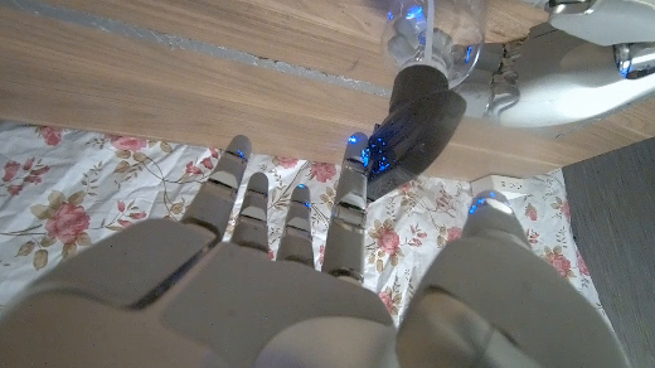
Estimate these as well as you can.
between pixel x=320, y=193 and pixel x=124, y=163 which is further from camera pixel x=320, y=193
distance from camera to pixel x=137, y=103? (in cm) 42.1
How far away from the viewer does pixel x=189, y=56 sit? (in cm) 34.1
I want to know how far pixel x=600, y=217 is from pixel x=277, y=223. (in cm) 186.6
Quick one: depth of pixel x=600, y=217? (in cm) 151.4
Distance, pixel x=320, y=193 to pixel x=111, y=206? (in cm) 37.4
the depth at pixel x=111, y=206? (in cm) 47.6
